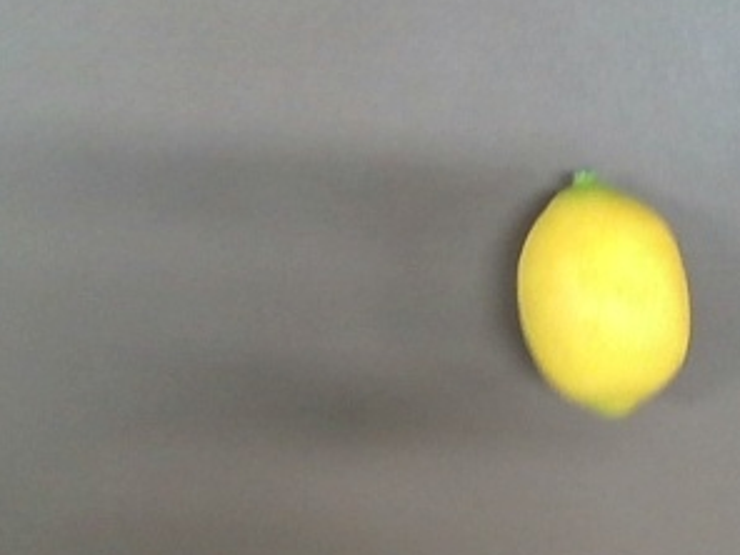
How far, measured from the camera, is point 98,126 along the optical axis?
1.341ft

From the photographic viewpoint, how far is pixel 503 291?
38.2cm

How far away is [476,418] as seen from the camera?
0.394 m

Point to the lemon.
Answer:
(606, 301)

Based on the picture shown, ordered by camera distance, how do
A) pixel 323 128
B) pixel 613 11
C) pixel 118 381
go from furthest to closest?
pixel 118 381 → pixel 323 128 → pixel 613 11

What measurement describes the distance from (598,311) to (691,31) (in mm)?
114

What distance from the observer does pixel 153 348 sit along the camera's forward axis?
1.383ft

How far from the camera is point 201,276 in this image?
0.411 meters

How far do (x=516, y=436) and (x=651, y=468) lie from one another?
57 mm

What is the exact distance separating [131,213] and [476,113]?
148 millimetres

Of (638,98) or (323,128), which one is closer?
(638,98)

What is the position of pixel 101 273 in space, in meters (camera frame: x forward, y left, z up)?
(0.420, 0.111, 0.001)

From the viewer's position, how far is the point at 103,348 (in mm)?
427

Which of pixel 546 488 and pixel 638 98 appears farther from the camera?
pixel 546 488

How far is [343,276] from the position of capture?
39.7cm

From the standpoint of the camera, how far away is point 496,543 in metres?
0.402

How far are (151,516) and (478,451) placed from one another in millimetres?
152

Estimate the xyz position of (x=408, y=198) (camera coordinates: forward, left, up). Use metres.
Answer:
(0.385, -0.016, 0.031)
